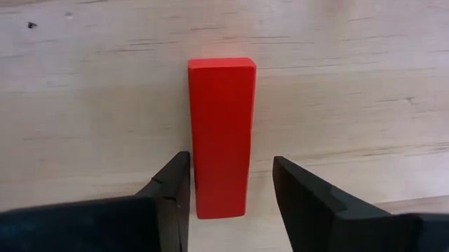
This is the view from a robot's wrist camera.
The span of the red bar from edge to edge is 1.0 in.
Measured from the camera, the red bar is 3.3 in away.
